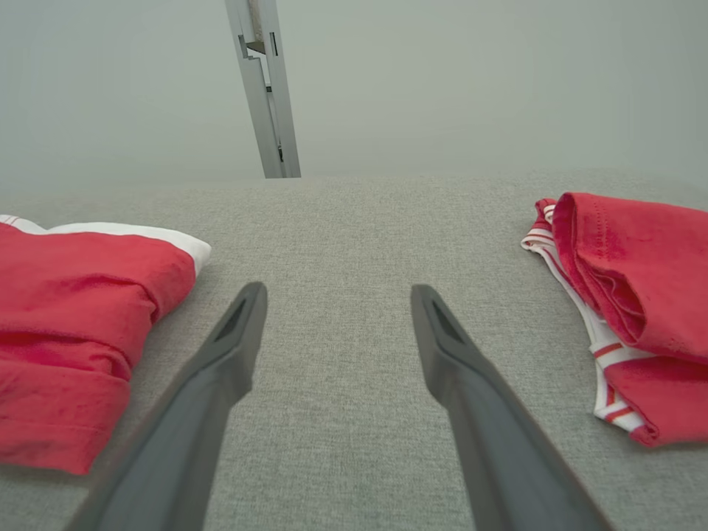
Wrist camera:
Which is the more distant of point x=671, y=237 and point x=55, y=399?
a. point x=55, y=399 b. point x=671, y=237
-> b
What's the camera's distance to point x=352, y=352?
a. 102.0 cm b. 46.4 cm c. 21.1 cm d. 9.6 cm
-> c
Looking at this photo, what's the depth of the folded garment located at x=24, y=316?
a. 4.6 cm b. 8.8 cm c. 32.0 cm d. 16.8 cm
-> d
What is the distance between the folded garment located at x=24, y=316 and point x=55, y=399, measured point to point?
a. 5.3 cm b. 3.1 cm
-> a
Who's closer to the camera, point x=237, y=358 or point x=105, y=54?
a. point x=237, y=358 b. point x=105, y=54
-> a
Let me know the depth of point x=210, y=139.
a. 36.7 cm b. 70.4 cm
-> b
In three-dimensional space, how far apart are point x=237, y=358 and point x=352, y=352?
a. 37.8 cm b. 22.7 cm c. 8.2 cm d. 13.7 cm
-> d
